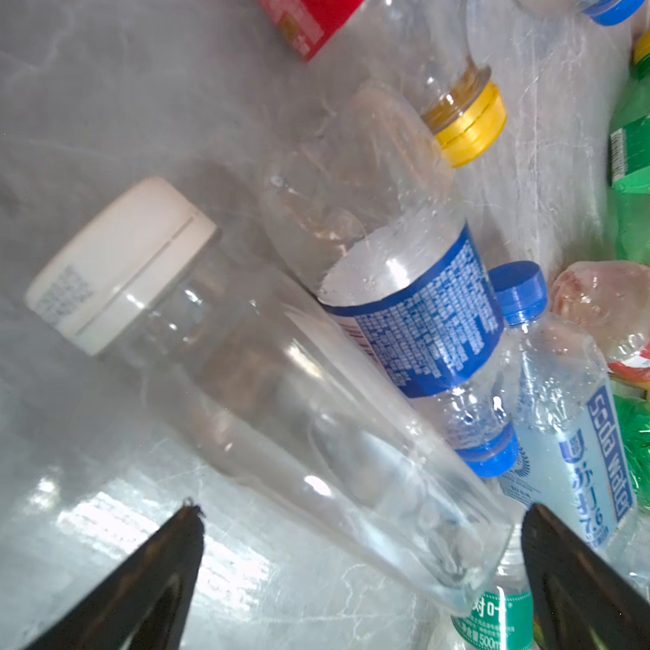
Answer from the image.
To crop the white cap at 133,249 out of this picture while leaving the yellow cap at 469,136 in, which edge, right or left, should the crop come from? -> Left.
Consider two statements: the yellow cap at 469,136 is to the right of the blue-labelled bottle at 570,475, and the yellow cap at 469,136 is to the left of the blue-labelled bottle at 570,475. Which statement holds, the first claim or the second claim? -> The second claim.
If this photo were rotated 90 degrees counterclockwise, would the white cap at 133,249 end up above or below the blue-labelled bottle at 570,475? -> Below.
